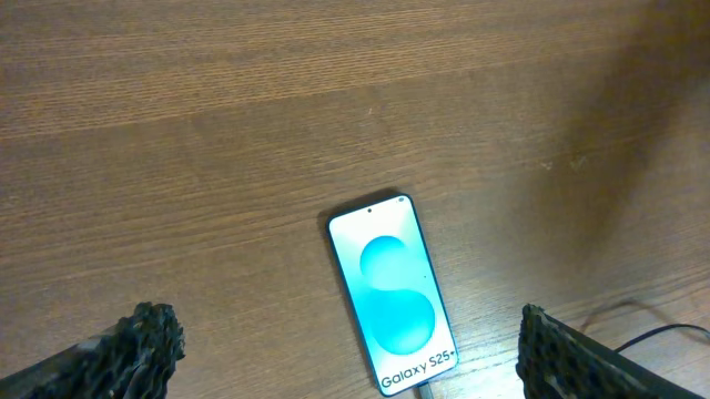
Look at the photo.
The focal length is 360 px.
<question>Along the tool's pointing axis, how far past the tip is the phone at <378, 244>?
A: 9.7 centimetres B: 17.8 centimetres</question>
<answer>B</answer>
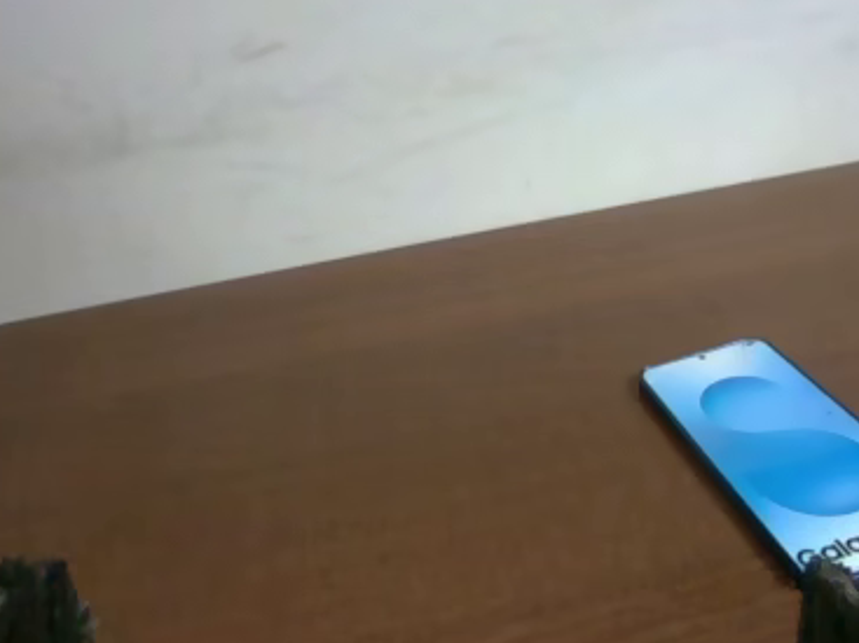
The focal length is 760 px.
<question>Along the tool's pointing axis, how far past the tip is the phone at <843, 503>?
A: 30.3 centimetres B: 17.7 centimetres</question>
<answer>B</answer>
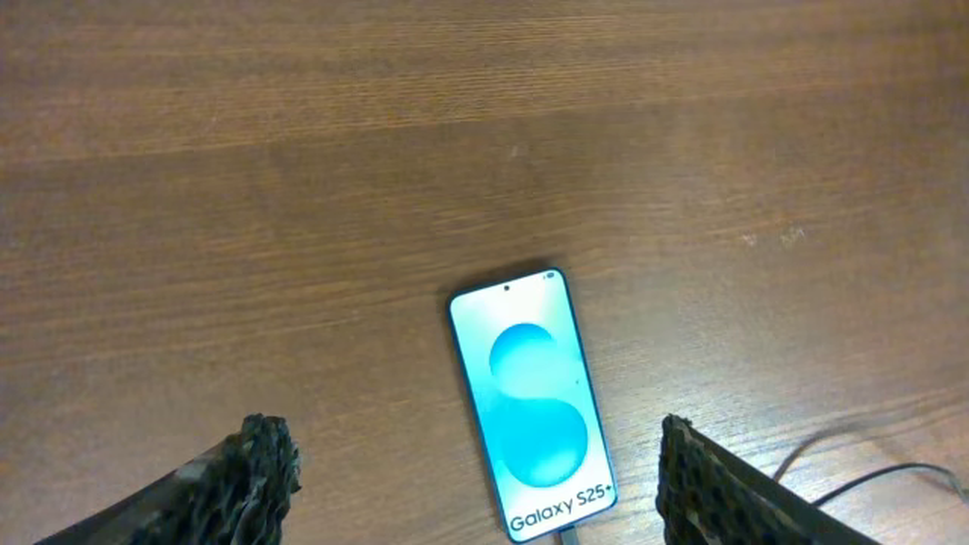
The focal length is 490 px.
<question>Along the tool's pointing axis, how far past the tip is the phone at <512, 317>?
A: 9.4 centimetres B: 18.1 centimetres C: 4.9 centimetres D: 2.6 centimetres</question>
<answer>B</answer>
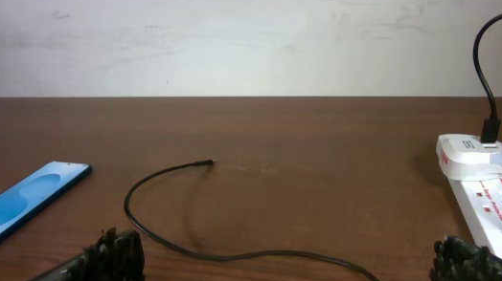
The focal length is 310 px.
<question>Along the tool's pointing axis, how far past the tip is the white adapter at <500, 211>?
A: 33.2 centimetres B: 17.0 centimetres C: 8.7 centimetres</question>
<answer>B</answer>
